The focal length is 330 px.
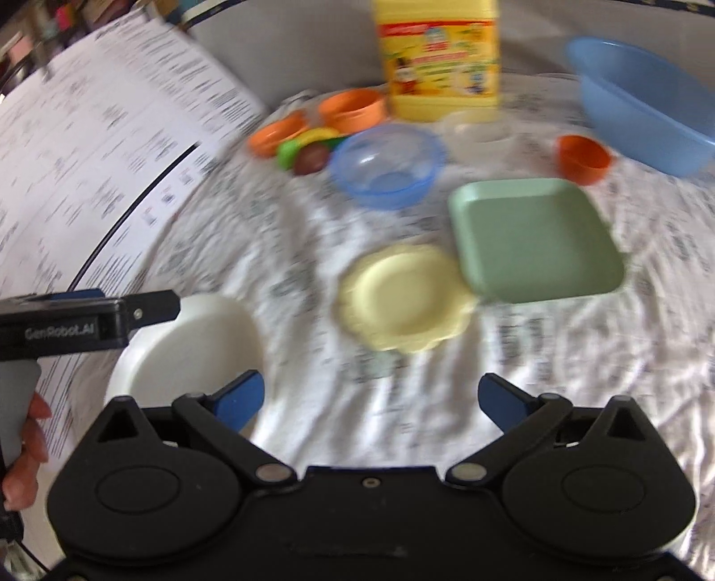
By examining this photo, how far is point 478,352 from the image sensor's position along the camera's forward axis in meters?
0.212

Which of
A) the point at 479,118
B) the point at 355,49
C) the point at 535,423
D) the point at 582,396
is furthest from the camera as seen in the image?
the point at 355,49

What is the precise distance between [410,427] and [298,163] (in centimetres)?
32.3

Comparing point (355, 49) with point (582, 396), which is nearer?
point (582, 396)

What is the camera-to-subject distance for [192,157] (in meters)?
0.478

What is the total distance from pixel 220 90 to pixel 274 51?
0.460 ft

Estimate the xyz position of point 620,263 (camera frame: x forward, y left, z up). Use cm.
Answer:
(21.7, -20.7, 2.6)

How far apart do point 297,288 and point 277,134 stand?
31.7cm

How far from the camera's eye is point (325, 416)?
209 mm

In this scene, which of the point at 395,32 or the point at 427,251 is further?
the point at 395,32

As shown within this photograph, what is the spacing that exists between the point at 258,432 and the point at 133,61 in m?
0.723

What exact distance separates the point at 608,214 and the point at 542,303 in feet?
0.465

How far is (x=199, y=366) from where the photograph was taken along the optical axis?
242mm

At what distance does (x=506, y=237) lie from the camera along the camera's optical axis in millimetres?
267

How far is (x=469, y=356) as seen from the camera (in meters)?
0.212

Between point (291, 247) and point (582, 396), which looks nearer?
point (582, 396)

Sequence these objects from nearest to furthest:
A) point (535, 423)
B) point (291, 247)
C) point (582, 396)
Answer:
1. point (535, 423)
2. point (582, 396)
3. point (291, 247)

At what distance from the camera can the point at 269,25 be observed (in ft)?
1.536

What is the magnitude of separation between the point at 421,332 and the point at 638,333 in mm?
171

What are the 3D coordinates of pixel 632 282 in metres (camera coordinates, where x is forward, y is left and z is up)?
(0.215, -0.220, 0.011)

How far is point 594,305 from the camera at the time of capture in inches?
8.41

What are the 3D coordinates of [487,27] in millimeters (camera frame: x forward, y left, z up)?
(274, -137, 312)

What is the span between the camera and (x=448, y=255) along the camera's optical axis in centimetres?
26.8
